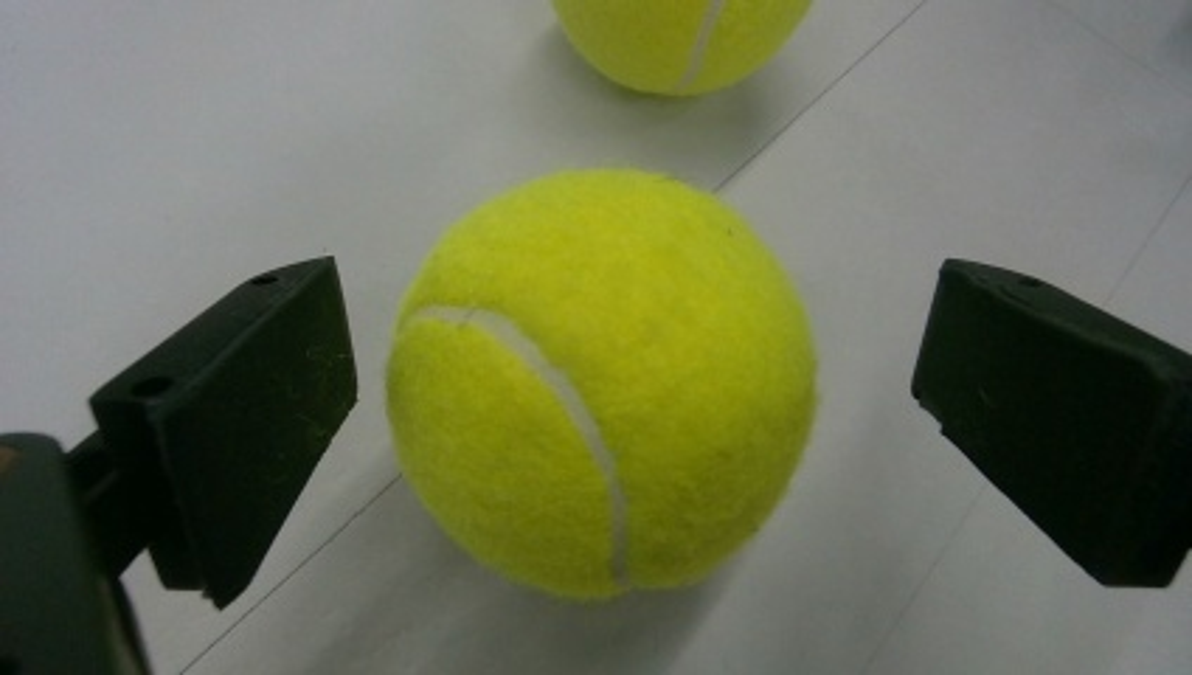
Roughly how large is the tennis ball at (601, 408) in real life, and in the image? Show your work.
Actual size ≈ 5.8 cm
Edges: (601, 172), (601, 597)
Apparent size = 597 - 172 = 425 px
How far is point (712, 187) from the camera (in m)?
0.157
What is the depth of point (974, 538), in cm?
13.2
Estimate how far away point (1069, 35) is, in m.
0.194
